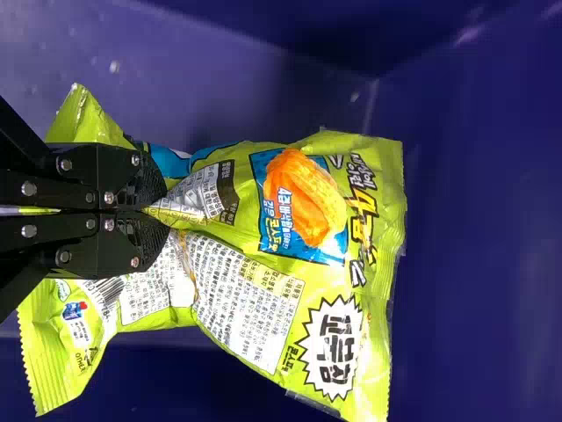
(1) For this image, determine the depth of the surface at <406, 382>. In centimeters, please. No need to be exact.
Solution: around 24 cm
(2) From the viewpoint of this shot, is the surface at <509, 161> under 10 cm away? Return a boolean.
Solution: false
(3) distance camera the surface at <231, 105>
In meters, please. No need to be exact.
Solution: around 0.27 m
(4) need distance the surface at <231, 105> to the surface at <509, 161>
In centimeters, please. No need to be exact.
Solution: around 19 cm
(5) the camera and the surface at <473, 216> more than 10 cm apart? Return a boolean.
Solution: true
